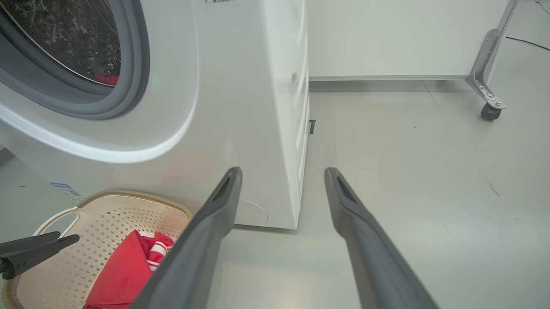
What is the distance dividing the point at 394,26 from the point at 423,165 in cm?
41.3

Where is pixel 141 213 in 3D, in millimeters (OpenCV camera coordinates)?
(-262, 119, 416)

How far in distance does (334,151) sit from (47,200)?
84.0 cm

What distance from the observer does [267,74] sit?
19.5 centimetres

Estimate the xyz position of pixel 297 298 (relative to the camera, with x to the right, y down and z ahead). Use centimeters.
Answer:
(4.1, 24.2, 34.9)

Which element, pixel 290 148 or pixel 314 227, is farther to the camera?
pixel 314 227

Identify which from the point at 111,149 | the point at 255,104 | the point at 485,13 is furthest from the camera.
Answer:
the point at 485,13

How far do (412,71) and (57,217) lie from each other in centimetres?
98.6

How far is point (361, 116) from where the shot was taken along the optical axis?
0.691m

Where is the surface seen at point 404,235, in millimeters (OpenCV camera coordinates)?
(257, 163, 412)

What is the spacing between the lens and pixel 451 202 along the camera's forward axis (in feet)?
1.469

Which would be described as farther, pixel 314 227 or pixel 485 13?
pixel 485 13

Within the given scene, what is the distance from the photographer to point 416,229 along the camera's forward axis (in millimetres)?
416

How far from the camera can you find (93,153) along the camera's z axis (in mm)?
342

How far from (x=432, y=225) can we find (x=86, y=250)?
68.0cm

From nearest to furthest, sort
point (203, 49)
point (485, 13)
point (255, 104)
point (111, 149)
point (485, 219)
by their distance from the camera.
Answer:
point (203, 49) < point (255, 104) < point (111, 149) < point (485, 219) < point (485, 13)

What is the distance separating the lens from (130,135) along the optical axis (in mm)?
311

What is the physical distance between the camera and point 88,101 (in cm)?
29.0

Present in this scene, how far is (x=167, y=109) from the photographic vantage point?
0.265 m

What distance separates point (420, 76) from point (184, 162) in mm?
789

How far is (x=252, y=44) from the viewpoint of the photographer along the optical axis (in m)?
0.178

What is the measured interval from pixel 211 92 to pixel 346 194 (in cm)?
18.0

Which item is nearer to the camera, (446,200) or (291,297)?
(291,297)
